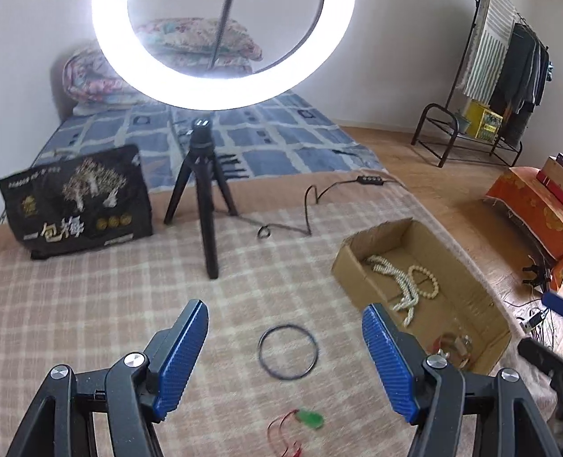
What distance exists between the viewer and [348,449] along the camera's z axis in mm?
217

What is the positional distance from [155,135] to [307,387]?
709 mm

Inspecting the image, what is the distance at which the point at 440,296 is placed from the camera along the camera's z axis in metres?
0.386

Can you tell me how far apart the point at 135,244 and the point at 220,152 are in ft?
1.161

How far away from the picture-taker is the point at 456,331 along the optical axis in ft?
1.095

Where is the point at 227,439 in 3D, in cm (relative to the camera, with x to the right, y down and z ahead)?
(-5.4, 21.0, 21.2)

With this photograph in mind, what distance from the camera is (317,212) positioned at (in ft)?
1.636

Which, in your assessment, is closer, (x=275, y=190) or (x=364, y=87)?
(x=275, y=190)

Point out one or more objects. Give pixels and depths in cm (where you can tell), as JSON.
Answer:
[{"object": "black printed bag", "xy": [78, 202], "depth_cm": 31.0}, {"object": "black tripod", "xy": [204, 202], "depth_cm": 33.6}, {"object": "black ring bangle", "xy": [289, 351]}]

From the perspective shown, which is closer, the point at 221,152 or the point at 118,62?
the point at 118,62

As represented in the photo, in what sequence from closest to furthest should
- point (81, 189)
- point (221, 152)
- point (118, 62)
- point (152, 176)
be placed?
point (118, 62) < point (81, 189) < point (152, 176) < point (221, 152)

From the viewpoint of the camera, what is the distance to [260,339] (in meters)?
0.305

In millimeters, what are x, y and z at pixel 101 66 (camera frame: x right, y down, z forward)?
(-614, -559, 674)

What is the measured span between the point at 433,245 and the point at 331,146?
1.565 ft

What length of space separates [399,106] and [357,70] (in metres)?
0.527

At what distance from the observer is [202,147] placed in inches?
12.19

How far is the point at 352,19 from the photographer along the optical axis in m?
1.282

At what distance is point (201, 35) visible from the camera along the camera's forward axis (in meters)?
0.751
